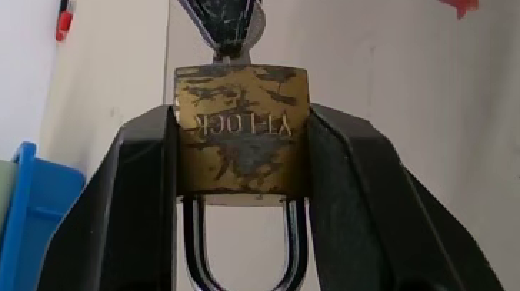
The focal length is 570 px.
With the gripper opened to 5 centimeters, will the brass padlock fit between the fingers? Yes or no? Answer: Yes.
